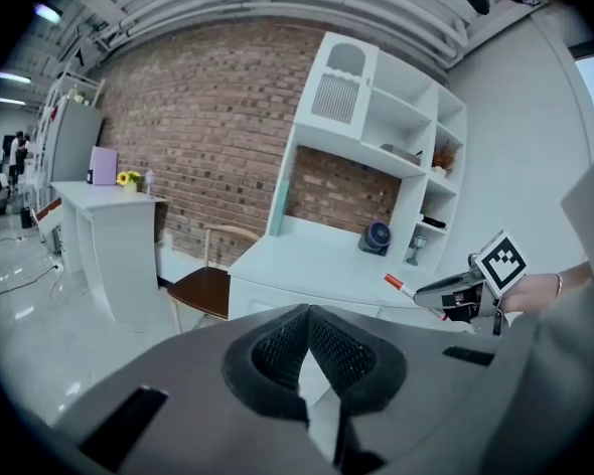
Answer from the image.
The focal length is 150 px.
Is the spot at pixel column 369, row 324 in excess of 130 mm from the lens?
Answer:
no
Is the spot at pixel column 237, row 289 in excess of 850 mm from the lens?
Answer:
no
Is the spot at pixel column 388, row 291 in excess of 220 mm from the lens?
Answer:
yes
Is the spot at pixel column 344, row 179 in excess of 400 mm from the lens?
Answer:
yes
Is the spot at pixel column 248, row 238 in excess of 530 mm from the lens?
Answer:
yes
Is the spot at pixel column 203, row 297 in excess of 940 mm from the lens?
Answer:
no
